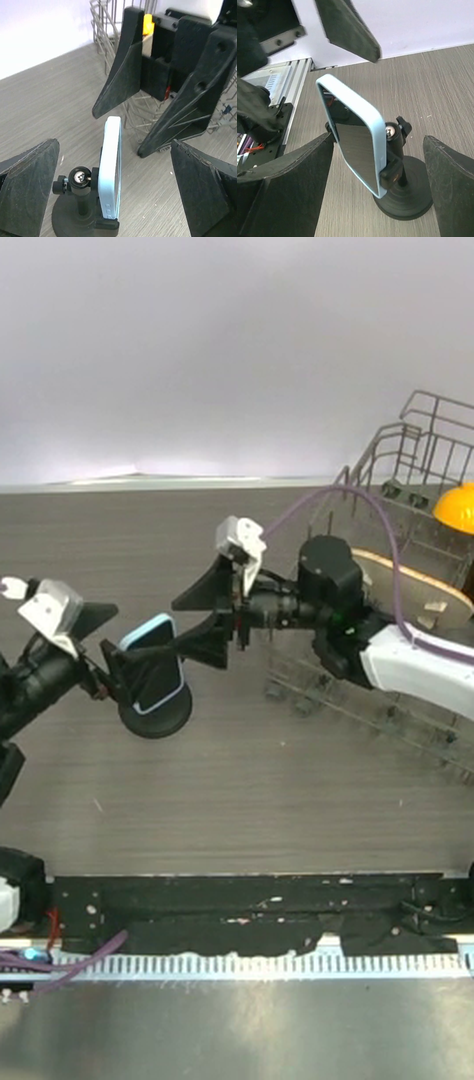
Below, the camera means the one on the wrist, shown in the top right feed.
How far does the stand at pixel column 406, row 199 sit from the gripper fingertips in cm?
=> 21.9 cm.
